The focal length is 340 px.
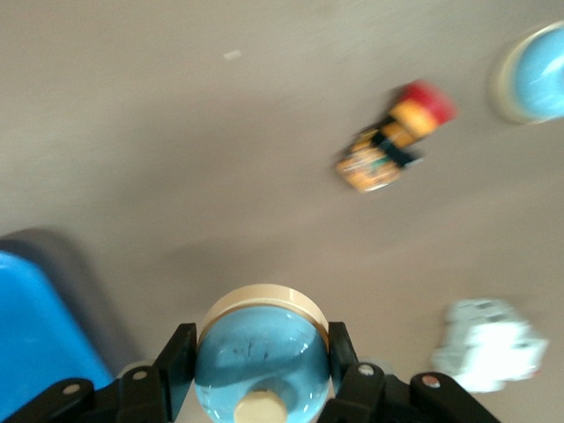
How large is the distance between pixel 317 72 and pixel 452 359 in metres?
0.28

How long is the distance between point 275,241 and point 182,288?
92 millimetres

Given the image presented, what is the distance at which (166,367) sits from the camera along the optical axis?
11.8 centimetres

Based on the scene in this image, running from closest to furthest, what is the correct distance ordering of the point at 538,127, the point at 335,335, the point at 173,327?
the point at 335,335, the point at 538,127, the point at 173,327

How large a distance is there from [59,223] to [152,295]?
0.10m

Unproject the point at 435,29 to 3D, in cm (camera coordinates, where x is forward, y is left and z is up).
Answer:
(23.6, -10.6, 12.8)

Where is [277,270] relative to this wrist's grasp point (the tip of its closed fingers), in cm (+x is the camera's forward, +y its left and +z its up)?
(13.2, -0.5, 0.9)

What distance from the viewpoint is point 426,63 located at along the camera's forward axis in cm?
24.3

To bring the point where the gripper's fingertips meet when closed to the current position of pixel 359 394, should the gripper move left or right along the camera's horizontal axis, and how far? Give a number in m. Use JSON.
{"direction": "right", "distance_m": 0.033}

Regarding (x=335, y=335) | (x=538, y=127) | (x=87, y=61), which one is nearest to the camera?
(x=335, y=335)

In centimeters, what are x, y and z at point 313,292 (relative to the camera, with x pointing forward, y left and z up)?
(30.5, -2.6, -7.1)

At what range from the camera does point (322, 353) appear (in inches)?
5.57

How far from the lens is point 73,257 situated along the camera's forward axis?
0.28m

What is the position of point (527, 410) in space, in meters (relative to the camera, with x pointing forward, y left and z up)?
(0.372, -0.267, -0.217)

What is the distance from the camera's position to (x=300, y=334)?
5.49 inches

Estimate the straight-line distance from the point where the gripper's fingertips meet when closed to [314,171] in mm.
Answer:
142

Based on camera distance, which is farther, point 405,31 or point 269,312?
point 405,31

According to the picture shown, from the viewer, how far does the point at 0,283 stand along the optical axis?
28.4 centimetres

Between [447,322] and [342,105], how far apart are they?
22.8cm

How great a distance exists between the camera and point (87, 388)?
0.340 ft

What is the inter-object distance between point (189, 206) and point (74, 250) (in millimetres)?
105

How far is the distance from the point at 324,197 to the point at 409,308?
138 millimetres

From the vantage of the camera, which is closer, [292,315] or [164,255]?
[292,315]

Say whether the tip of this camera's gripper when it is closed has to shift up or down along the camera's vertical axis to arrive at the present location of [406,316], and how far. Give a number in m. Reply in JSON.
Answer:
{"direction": "down", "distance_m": 0.038}

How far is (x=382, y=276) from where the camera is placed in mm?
303

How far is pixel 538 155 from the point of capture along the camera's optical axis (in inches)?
10.69
